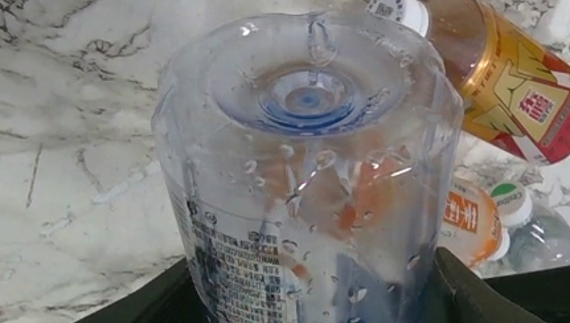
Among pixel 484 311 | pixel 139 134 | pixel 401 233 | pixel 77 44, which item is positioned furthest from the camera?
pixel 139 134

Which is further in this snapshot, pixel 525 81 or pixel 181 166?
pixel 525 81

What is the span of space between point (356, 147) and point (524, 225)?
412mm

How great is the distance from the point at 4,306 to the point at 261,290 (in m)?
0.219

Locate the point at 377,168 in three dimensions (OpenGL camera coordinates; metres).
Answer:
(0.017, -0.001, -0.103)

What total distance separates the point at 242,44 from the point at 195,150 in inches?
1.25

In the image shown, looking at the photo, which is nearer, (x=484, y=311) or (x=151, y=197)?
(x=484, y=311)

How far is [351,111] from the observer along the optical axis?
4.29 inches

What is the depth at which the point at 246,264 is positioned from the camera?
0.356 ft

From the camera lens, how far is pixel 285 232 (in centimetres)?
10.3

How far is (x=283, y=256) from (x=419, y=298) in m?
0.042

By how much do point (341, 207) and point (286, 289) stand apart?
0.067 ft

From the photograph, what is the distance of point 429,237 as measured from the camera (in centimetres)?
12.2

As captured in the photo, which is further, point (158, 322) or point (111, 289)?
point (111, 289)

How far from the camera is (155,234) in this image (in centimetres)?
31.0

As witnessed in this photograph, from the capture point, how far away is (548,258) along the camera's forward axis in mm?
459

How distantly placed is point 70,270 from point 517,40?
0.260 m

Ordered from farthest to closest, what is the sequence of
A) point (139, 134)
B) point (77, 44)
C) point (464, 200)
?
point (464, 200) > point (139, 134) > point (77, 44)

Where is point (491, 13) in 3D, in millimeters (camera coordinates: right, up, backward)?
(107, 76, -289)

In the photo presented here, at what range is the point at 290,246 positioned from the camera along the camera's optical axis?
105 mm

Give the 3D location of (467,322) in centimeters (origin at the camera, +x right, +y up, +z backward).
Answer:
(3.0, -2.7, -9.1)

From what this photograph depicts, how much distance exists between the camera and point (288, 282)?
110mm

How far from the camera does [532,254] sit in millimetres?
462
